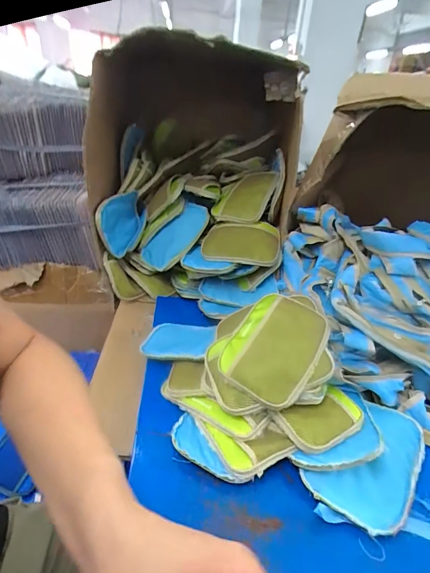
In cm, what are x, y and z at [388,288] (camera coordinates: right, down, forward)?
(33.8, 0.3, 70.6)

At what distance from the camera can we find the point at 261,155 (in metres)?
1.020

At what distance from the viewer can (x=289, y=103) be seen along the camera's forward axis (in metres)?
0.797

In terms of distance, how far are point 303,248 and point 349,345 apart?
0.913ft

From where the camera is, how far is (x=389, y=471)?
0.503m

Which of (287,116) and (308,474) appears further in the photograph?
(287,116)

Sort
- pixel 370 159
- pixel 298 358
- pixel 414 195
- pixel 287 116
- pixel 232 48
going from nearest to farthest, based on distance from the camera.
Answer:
pixel 298 358
pixel 232 48
pixel 287 116
pixel 370 159
pixel 414 195

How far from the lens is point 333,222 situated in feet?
2.582

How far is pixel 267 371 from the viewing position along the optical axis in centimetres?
55.3

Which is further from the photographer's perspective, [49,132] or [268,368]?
[49,132]

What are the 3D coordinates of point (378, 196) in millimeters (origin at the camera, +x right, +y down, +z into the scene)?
(530, -293, 1178)

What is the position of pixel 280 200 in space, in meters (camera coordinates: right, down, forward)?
(0.158, -0.205, 0.870)

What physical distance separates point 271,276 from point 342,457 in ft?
1.392

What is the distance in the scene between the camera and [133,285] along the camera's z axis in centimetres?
90.2

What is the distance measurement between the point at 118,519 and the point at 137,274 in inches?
28.68

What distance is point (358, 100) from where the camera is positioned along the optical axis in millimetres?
706

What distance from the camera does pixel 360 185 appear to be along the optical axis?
3.712 ft

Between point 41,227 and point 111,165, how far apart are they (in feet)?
1.091

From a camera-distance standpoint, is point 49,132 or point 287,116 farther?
point 49,132

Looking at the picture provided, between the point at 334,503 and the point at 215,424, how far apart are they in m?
0.188

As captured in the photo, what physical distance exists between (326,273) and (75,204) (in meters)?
0.710

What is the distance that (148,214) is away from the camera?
0.955 metres

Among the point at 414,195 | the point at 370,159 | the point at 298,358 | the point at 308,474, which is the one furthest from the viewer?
the point at 414,195
